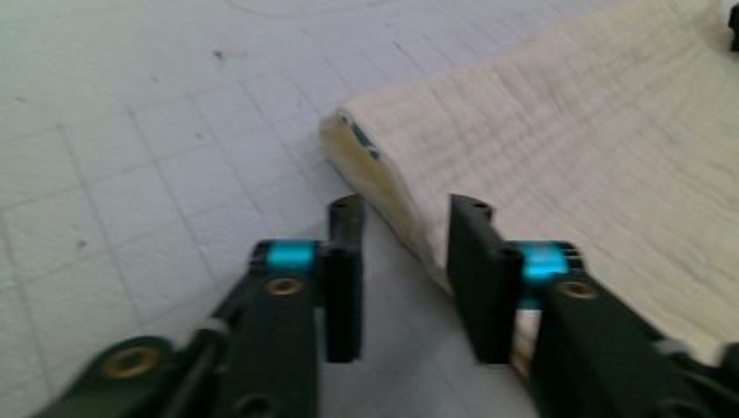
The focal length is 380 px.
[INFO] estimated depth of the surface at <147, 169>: 117 millimetres
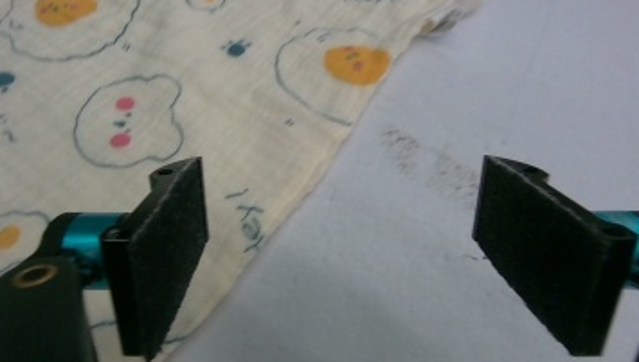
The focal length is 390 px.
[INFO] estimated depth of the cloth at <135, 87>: 184 millimetres
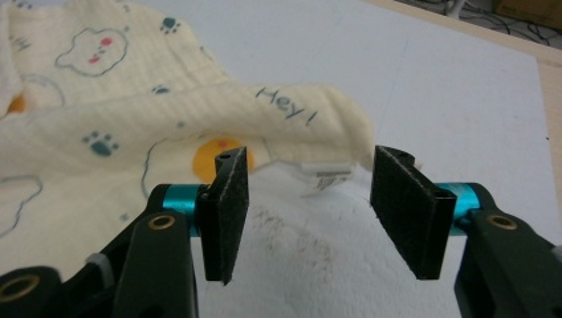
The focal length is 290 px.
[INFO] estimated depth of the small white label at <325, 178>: 176 millimetres
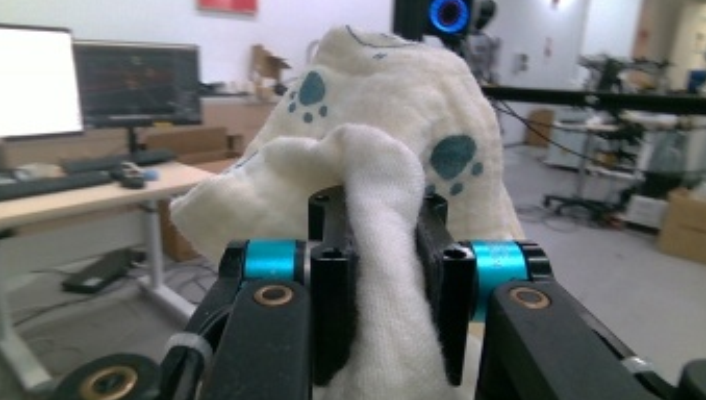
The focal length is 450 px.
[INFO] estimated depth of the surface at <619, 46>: 4483 millimetres
